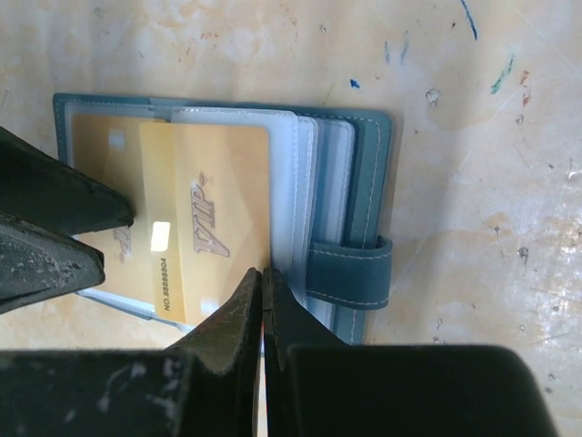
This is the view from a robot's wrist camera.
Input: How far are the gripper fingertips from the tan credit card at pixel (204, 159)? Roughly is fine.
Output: 50 mm.
